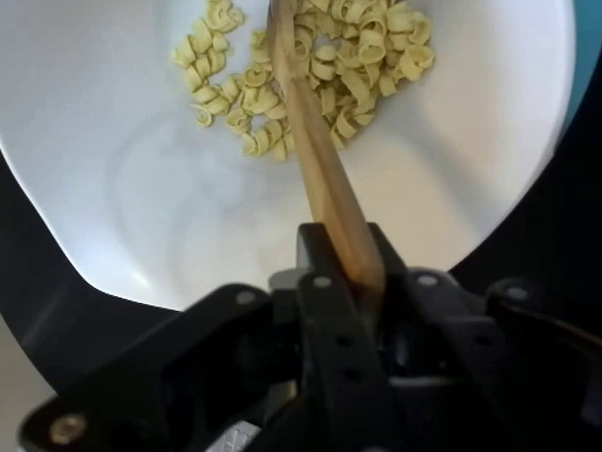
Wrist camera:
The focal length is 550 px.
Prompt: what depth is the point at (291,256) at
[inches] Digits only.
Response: 15.5

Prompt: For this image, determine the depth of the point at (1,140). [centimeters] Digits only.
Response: 28.9

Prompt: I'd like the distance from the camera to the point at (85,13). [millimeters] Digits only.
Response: 321

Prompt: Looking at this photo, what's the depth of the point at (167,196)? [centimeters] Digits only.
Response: 39.2

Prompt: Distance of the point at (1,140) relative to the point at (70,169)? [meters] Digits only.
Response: 0.049

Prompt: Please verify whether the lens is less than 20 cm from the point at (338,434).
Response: Yep.

